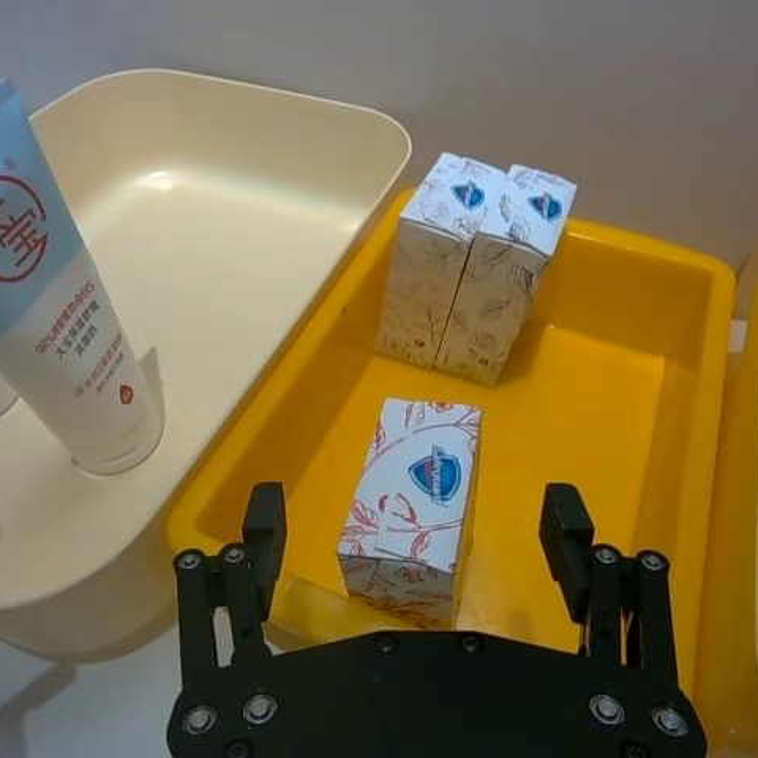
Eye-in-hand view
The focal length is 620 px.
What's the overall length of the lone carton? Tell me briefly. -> Maybe 6.9 cm.
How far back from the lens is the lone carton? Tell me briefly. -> About 19.2 cm from the camera.
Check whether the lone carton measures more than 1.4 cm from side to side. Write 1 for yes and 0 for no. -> 1
